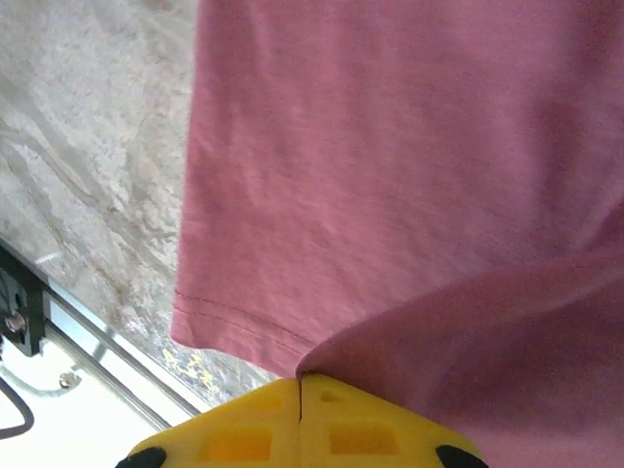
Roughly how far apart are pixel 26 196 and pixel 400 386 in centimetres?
22.7

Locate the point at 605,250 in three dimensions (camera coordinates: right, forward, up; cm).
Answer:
(6.6, 10.0, -0.4)

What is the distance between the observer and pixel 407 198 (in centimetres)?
12.3

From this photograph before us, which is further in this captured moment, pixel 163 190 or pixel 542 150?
pixel 163 190

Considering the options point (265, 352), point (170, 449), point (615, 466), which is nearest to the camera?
point (170, 449)

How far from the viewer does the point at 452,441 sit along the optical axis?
6.5 centimetres

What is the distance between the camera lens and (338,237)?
0.456ft

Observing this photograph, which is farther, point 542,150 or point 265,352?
point 265,352

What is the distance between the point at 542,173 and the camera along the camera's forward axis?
4.04 inches

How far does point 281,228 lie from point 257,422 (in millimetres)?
84

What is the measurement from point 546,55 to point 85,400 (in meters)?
0.314

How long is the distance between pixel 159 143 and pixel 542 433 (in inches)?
6.18

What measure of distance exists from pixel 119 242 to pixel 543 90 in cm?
18.0

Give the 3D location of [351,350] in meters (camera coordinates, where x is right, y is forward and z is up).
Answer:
(0.008, 0.095, -0.025)

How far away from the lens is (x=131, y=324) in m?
0.223

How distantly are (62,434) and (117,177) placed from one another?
258mm

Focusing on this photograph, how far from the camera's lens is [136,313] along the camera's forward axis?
216mm

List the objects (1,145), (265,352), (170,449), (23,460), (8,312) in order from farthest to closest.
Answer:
(23,460) → (8,312) → (1,145) → (265,352) → (170,449)

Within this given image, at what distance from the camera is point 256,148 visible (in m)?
0.142

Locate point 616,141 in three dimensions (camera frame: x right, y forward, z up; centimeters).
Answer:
(6.4, 9.4, 1.9)

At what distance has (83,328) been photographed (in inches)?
9.93

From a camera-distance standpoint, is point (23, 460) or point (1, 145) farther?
point (23, 460)

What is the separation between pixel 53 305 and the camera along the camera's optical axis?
0.264 metres
